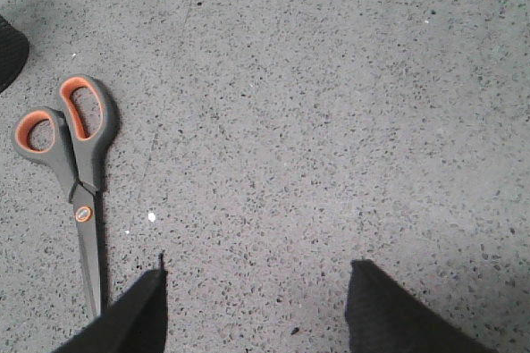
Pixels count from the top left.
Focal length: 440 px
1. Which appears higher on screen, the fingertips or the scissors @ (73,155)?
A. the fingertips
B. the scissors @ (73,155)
B. the scissors @ (73,155)
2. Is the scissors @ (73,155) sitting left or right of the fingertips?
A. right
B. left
B. left
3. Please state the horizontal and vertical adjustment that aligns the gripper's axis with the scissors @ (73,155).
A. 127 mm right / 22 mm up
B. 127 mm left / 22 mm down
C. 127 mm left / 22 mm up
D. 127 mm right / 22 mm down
B. 127 mm left / 22 mm down
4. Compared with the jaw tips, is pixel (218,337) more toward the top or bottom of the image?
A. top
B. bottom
B. bottom
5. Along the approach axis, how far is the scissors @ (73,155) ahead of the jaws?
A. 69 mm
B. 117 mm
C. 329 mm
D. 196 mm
D. 196 mm
